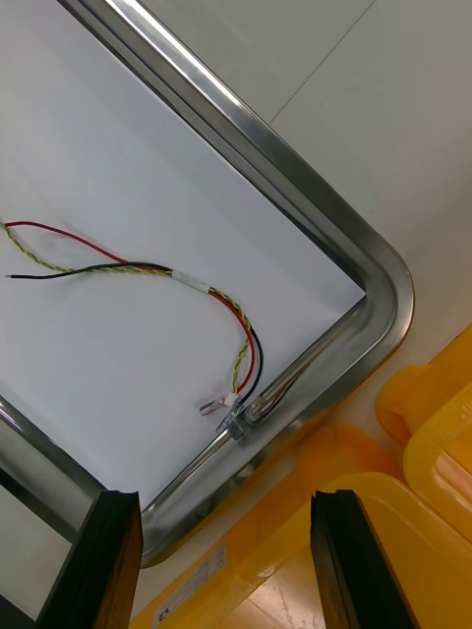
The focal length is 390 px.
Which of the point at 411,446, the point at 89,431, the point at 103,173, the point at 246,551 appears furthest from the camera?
the point at 89,431

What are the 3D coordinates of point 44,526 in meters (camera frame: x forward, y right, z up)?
(0.282, -0.134, -0.156)

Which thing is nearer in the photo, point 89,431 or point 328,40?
point 328,40

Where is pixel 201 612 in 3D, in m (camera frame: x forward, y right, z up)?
(0.203, -0.014, -0.158)

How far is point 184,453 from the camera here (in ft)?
0.841

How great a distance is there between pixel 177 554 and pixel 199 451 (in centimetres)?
8.5

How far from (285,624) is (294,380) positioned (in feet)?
0.621

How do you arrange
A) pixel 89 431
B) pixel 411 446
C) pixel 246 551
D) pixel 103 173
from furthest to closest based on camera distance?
pixel 89 431 → pixel 103 173 → pixel 246 551 → pixel 411 446

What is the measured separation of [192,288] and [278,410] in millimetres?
89

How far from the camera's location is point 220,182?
22.2 cm

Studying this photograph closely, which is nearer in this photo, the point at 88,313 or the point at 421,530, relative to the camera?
the point at 421,530

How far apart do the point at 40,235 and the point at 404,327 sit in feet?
0.706

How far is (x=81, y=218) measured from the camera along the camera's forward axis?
231 millimetres

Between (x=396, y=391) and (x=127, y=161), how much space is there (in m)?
0.209

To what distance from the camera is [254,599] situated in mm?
275

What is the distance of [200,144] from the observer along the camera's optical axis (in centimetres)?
21.9

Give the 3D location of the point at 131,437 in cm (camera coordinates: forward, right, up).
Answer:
(25.7, -6.4, -8.2)

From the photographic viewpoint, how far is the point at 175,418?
25.2 cm

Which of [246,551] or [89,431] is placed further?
[89,431]

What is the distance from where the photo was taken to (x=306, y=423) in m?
0.217

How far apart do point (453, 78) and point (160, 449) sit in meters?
0.279

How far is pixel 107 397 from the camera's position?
0.828 feet

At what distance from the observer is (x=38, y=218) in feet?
0.762
